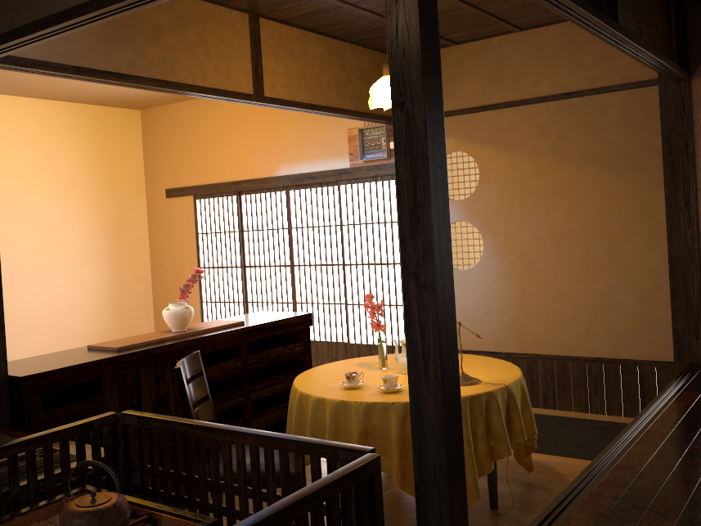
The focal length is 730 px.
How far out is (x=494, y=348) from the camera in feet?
20.0

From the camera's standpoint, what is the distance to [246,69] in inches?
189

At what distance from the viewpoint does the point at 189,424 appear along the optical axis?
8.17 feet

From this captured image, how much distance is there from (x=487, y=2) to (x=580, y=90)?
1.10 meters

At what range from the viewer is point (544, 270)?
5.80 m

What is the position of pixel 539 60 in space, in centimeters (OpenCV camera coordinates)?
(149, -160, 567)

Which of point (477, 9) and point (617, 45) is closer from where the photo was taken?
point (617, 45)

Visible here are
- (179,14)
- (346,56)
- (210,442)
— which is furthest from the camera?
(346,56)

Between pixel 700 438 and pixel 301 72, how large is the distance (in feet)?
11.5

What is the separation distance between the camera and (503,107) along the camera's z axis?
5.87 metres

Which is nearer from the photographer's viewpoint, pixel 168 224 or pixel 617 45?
pixel 617 45

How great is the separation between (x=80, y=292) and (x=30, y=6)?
5.26 m

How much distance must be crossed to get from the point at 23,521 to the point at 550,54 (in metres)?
4.87

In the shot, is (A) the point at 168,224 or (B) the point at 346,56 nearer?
(B) the point at 346,56

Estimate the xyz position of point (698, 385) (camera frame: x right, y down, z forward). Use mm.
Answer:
(2168, 763, 4576)

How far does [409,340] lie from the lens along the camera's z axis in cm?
201

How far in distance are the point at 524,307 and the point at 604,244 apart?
83cm

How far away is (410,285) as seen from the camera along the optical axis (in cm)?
200

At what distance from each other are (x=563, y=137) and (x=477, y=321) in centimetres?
167

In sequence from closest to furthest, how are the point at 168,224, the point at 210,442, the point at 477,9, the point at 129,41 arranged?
the point at 210,442, the point at 129,41, the point at 477,9, the point at 168,224

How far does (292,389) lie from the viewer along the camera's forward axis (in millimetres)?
4187

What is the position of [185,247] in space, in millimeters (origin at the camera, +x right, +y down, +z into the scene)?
(-1865, -177, 8171)

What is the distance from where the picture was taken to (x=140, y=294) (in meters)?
8.41
